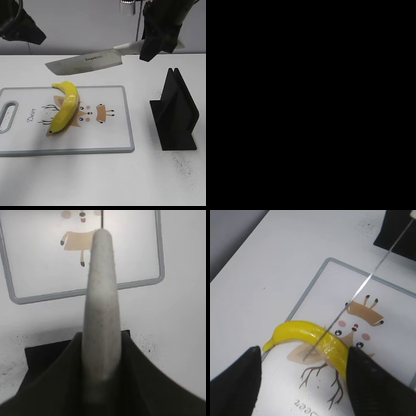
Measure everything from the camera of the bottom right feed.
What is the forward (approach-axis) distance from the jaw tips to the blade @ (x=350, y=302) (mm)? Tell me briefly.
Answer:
Around 231 mm forward.
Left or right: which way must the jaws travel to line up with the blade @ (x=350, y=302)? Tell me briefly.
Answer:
My answer: right.
